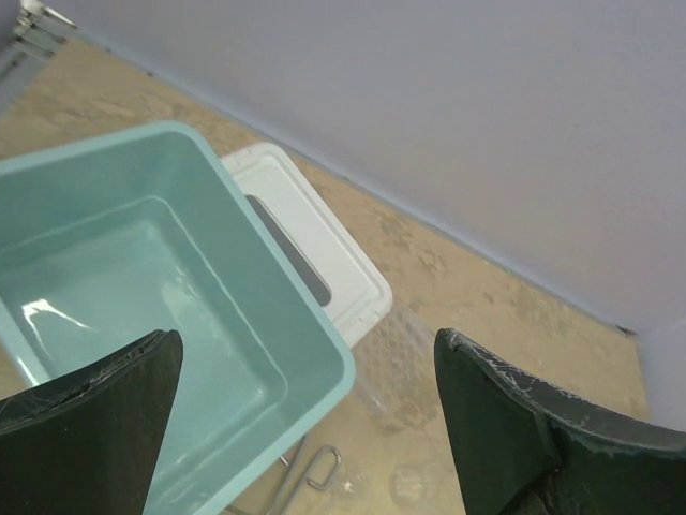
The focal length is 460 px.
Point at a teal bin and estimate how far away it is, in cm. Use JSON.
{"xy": [107, 241], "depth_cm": 48.2}
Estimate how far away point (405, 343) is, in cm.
62.9
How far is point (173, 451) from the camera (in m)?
0.432
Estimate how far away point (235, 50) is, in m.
0.571
